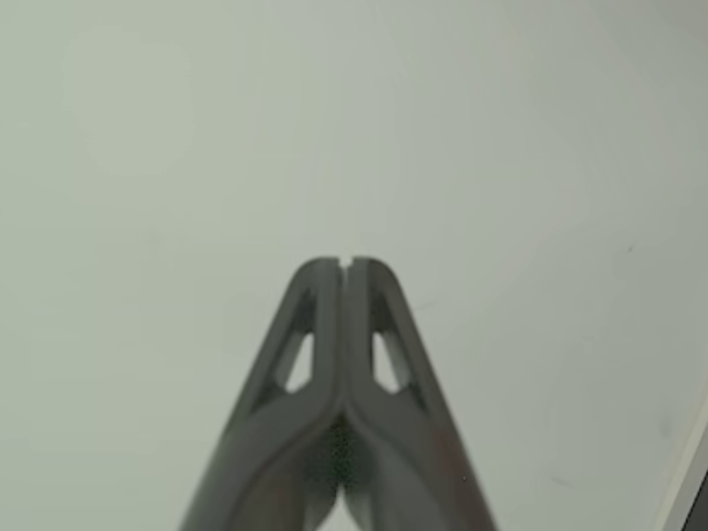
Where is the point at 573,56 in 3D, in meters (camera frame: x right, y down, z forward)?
(0.169, -0.162, 0.633)

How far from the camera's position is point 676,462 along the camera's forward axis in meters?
0.870

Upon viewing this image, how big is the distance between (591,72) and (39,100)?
1.404 feet

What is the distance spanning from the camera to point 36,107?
2.073 feet

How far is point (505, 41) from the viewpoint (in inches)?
24.53

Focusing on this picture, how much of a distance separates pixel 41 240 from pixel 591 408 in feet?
1.768

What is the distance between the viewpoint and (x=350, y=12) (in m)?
0.606

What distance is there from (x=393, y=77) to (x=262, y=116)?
10.7cm

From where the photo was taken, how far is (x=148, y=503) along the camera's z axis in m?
0.857

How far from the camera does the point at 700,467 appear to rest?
0.858 metres

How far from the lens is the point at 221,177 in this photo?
671 millimetres

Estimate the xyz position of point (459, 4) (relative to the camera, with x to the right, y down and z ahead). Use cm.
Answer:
(7.7, -19.5, 60.7)

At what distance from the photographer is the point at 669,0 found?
0.614 m

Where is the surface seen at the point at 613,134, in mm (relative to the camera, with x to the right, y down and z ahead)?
(211, -107, 670)

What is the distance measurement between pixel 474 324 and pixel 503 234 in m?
0.096

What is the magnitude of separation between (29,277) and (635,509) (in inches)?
26.17

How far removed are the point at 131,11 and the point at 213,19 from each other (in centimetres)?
5.9

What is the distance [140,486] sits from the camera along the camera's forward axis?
0.844m
